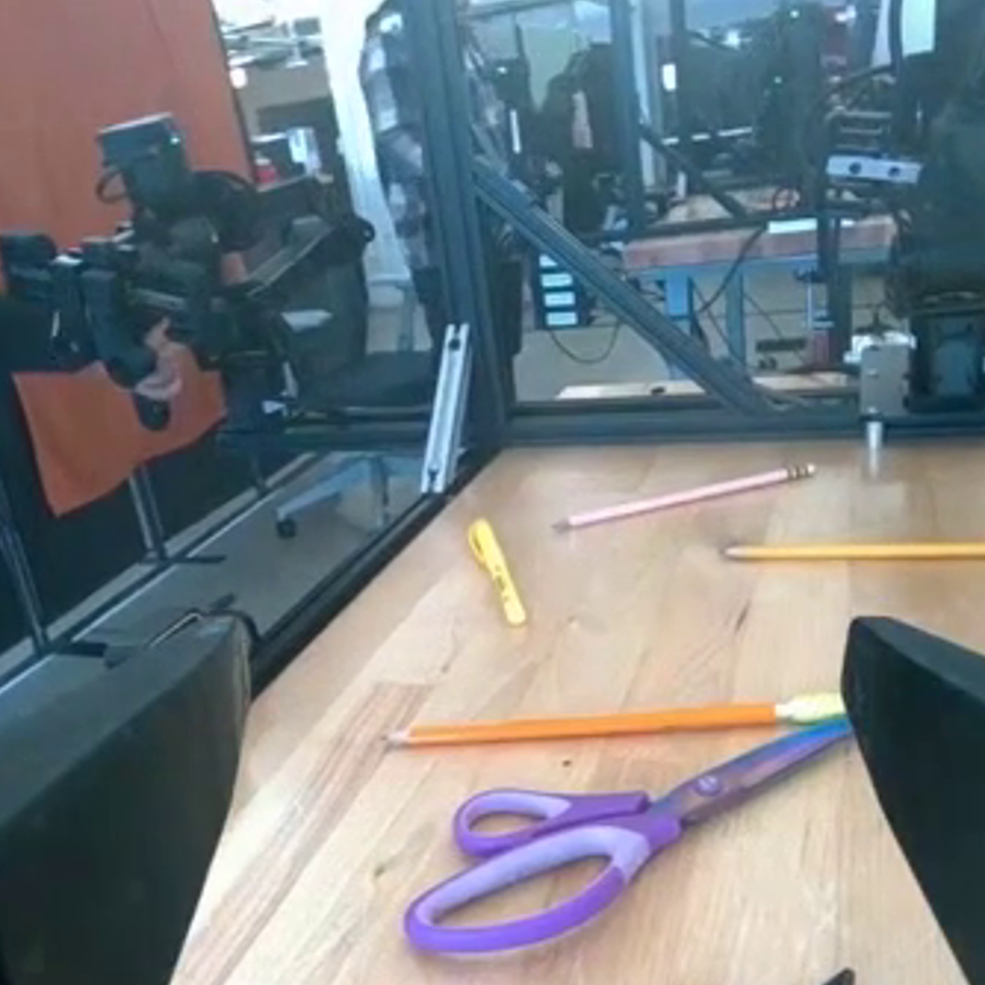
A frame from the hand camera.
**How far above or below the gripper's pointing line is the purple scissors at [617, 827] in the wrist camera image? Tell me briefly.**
Estimate: 0.171 m down.

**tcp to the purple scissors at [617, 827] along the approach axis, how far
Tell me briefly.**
0.185 m more.

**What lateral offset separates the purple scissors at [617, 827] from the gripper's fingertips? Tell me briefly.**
Probably 0.043 m right.

